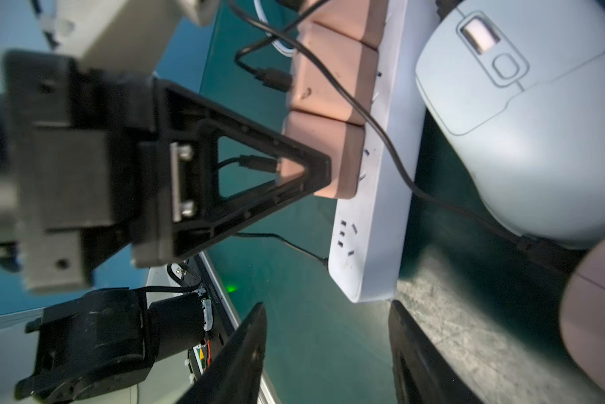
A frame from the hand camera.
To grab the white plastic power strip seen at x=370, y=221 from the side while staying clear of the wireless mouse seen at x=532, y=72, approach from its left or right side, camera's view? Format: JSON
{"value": "left"}
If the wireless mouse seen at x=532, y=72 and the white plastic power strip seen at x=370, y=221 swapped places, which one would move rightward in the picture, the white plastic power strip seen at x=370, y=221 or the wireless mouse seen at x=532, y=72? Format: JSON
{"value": "the white plastic power strip"}
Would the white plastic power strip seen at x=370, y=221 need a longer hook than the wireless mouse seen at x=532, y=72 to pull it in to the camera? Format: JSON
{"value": "yes"}
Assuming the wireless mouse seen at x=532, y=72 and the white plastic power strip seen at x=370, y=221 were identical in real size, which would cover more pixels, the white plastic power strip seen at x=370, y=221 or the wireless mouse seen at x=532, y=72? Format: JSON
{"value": "the wireless mouse"}
